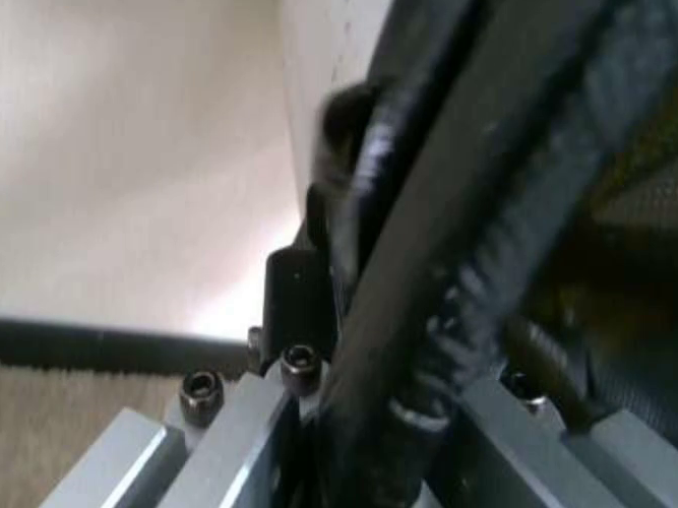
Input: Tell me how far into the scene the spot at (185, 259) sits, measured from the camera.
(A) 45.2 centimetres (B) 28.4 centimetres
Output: A
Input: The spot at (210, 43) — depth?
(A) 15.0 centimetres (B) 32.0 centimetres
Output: B
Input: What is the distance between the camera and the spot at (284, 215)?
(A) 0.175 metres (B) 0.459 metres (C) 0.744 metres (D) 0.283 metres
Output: B
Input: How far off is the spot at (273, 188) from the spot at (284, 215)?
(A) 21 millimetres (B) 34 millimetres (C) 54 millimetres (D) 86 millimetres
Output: B
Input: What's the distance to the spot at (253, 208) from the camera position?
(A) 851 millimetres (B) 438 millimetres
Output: B
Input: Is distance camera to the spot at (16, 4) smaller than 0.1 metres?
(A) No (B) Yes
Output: A
